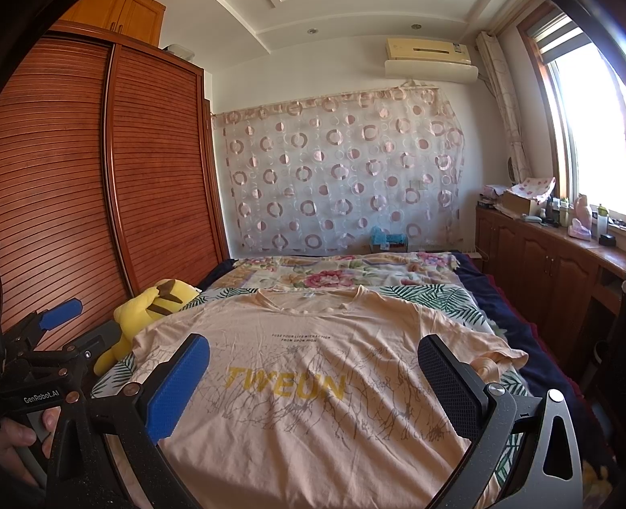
Where along the depth axis is the wardrobe at x=154, y=160, counting from the camera? Use a full sentence.
From where the picture was taken, the wardrobe at x=154, y=160 is about 38.8 inches away.

Give a pixel on the yellow plush toy, and its distance along the optical axis in inches.
x=154, y=309, 28.2 inches

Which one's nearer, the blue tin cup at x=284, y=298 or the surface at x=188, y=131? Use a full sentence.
This photo doesn't show any blue tin cup.

